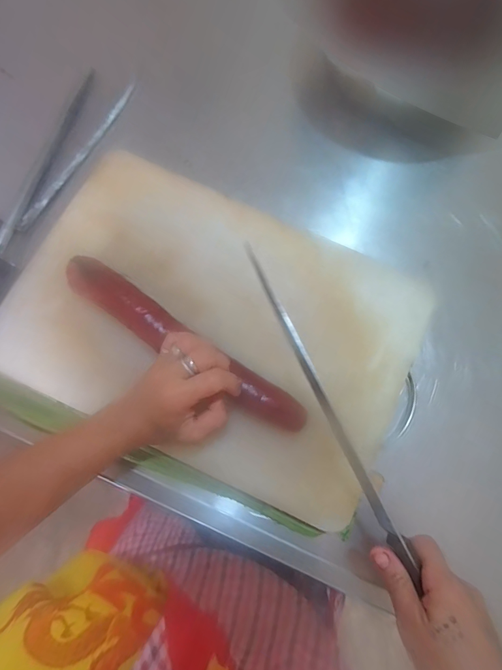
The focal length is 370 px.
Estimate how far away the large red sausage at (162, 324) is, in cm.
38.5
